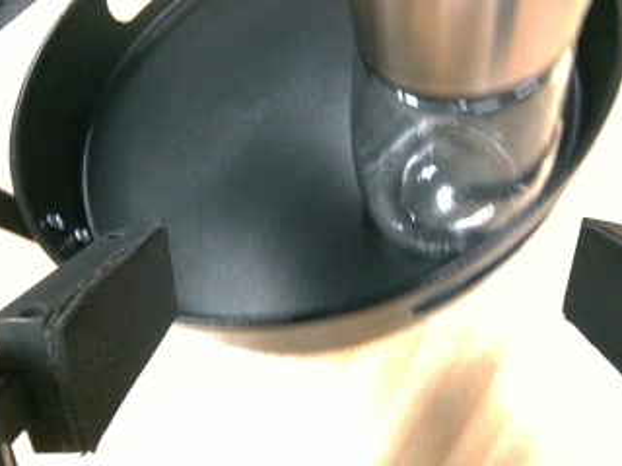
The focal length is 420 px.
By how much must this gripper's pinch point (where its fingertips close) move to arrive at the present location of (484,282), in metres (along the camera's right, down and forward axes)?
(0.048, 0.011, 0.038)

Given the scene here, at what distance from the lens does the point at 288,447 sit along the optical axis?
5.80 inches

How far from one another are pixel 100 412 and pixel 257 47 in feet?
0.682

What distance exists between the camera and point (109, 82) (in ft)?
0.808

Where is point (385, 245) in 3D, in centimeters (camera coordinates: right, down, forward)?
(2.9, 0.5, 16.3)

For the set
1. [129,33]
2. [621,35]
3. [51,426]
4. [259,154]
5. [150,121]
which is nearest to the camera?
[51,426]

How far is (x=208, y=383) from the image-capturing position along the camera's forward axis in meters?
0.165

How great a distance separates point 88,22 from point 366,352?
224mm

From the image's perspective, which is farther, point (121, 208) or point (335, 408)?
point (121, 208)

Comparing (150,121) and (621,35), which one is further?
(150,121)

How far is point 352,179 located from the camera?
179mm

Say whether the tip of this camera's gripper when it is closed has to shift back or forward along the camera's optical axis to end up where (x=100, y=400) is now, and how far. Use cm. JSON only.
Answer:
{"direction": "back", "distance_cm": 4.4}

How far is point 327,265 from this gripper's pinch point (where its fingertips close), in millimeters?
54

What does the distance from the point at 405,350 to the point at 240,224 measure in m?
0.087

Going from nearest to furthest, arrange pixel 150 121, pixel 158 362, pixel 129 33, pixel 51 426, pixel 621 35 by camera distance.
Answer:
pixel 51 426 → pixel 621 35 → pixel 158 362 → pixel 150 121 → pixel 129 33

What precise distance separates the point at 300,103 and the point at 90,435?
170 mm

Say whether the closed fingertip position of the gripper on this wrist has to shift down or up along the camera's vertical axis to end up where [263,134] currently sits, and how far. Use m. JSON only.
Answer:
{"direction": "up", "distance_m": 0.055}

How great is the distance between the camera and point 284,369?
158mm

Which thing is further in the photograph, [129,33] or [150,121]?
[129,33]

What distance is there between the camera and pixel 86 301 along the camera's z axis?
0.066 metres

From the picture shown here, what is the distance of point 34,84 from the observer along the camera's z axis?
0.672 feet

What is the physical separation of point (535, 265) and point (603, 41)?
0.081 meters

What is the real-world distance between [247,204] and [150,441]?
3.96 inches

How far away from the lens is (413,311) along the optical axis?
0.450 feet

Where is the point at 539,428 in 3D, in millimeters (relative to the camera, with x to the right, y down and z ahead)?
(72, 62, 129)

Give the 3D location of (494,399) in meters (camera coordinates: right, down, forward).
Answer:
(0.061, 0.055, 0.135)

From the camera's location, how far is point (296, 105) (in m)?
0.206
